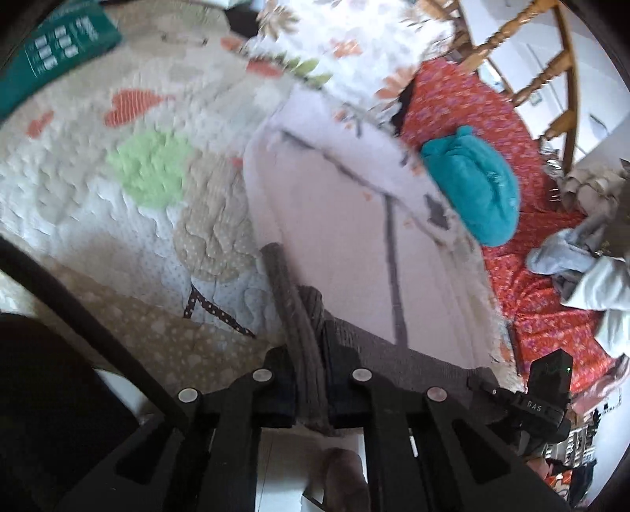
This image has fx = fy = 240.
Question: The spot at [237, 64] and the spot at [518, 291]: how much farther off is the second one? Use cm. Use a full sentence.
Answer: The camera's distance to the spot at [518, 291] is greater than its distance to the spot at [237, 64] by 23.9 cm.

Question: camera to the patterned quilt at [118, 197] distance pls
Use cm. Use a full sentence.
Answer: The patterned quilt at [118, 197] has a depth from the camera of 14.7 cm.

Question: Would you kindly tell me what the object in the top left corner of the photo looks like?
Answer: It is a dark green item with white markings on it.

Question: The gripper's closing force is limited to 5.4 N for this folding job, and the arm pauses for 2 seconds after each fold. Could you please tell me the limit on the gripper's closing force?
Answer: 5.4 N

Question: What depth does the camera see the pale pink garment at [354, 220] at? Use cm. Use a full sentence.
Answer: The pale pink garment at [354, 220] lies at roughly 25.8 cm from the camera.

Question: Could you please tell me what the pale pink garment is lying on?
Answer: The quilt on the bed

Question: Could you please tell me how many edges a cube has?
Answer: A cube has twelve edges.

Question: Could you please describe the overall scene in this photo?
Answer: A black gripper is reaching over a bed covered with a quilt that has hearts and other appliqué shapes. A pale pink garment with dark grey trim is spread out on the bed near the gripper. To the right there are a red patterned fabric, a teal cloth item, some piled clothes and a wooden railing with turned spindles.

